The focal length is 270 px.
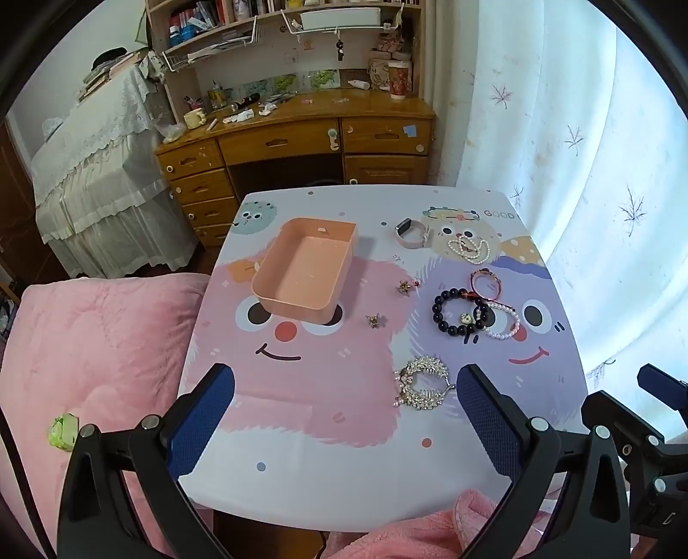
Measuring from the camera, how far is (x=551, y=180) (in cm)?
35.7

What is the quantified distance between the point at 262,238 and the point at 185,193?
0.88 m

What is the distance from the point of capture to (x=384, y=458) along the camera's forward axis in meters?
0.28

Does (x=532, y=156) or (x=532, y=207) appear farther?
(x=532, y=207)

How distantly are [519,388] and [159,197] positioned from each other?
4.943ft

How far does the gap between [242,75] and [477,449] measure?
1.69 m

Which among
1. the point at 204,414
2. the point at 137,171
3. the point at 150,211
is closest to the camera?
the point at 204,414

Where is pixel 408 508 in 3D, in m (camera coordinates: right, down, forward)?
(0.080, 0.262, 0.234)

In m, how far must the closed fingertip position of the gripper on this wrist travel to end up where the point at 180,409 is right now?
0.08

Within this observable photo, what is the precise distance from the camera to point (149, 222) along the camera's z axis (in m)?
1.03

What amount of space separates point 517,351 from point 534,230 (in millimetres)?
297

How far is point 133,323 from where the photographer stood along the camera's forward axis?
557 mm

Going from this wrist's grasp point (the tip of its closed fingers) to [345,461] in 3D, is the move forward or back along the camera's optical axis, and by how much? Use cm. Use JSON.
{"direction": "forward", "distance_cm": 14.6}

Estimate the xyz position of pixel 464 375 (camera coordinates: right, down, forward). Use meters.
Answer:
(0.053, 0.037, 0.103)

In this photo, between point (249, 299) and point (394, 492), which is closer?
point (394, 492)

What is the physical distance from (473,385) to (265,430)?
29.8 cm

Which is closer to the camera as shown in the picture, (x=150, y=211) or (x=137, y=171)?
(x=137, y=171)

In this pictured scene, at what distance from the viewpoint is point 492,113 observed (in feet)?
1.46

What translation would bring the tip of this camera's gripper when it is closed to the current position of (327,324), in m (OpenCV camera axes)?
(-0.021, 0.014, 0.257)

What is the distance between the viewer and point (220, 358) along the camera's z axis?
0.37 m

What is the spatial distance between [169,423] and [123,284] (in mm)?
897

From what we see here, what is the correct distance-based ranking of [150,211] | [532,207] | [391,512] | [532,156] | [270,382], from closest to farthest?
[391,512], [270,382], [532,156], [532,207], [150,211]

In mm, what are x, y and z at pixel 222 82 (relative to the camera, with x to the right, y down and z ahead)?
(-660, -1146, 997)

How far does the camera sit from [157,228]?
1.07 metres

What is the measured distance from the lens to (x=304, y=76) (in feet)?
3.37

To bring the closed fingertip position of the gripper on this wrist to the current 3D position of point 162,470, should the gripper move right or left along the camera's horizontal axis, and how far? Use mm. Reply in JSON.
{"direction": "left", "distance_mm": 47}

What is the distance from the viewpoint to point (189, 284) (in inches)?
25.57
